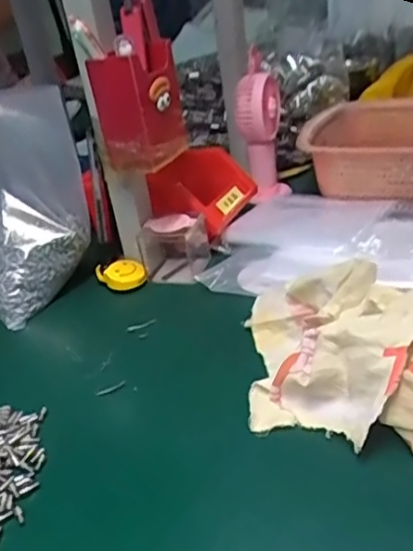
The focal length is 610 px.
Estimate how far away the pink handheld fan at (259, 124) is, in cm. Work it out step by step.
Endpoints: (251, 47), (267, 198)
Actual size ≈ 18.7 cm
Size in the image = √((267 − 251)² + (198 − 47)²) = 152 px
Distance from the camera = focal length × actual size ÷ size in the image = 610 × 18.7 ÷ 152 = 75.0 cm
